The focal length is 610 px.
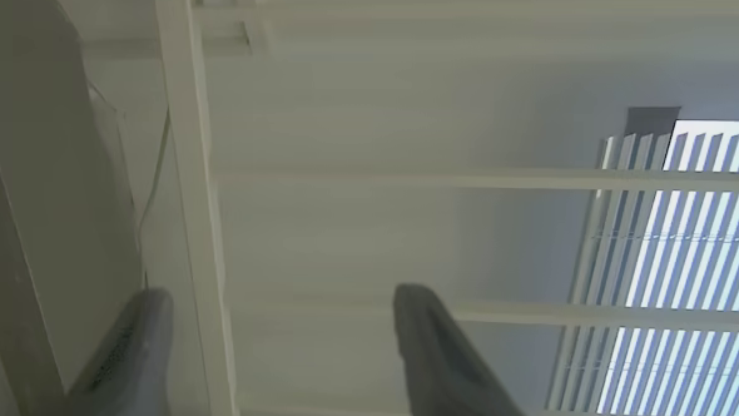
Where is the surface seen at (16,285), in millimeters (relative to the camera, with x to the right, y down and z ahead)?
(-440, 95, 712)

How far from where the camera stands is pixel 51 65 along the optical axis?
784mm

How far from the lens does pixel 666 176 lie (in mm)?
808

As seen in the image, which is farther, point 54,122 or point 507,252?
point 507,252

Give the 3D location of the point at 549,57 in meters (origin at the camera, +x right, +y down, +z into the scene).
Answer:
(0.257, -0.215, 0.930)

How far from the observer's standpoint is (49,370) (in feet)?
2.523

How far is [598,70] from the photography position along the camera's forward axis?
95.8cm

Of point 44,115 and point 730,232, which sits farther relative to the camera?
point 730,232

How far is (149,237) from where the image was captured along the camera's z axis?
3.698 feet

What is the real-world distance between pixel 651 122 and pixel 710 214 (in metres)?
0.172

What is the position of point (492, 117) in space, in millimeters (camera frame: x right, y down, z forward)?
(204, -149, 1063)

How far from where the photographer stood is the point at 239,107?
102.6 cm

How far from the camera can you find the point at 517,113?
1.053 m

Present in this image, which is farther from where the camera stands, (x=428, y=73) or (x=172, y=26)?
(x=428, y=73)

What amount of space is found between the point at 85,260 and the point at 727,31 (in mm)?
943

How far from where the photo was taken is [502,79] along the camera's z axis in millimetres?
986

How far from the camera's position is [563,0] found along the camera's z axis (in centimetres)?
75.8

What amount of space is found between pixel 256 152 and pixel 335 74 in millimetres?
214

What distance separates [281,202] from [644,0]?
0.593m

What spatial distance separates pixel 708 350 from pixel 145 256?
97.6cm

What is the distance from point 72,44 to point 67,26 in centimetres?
2.5
